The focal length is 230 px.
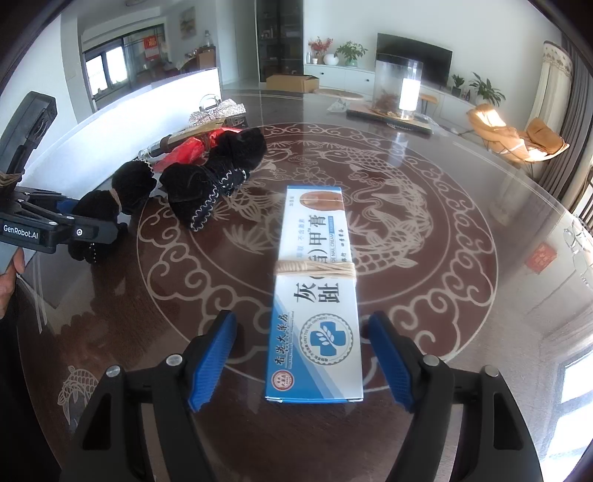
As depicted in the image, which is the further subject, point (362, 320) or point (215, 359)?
point (362, 320)

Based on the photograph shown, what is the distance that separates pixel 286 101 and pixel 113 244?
16.77 inches

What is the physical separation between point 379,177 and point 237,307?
0.18 meters

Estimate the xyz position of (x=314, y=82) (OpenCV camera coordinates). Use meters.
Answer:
(0.172, -2.136, 2.255)

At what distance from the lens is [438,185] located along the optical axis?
212mm

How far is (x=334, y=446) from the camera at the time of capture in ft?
0.27

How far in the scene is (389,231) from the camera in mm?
167

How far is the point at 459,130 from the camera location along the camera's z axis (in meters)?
1.75

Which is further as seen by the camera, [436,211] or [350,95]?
[350,95]

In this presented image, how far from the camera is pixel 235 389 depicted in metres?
0.10

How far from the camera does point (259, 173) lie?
8.55 inches

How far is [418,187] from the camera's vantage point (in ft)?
0.68

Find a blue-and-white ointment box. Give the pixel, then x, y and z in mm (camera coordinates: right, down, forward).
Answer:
(318, 296), at (8, 20, 107)

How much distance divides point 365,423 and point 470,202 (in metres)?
0.24

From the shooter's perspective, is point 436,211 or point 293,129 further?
point 293,129

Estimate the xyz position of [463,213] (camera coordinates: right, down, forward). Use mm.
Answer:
(164, -42, 185)

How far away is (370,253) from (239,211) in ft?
0.35

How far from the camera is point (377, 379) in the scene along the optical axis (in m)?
0.10
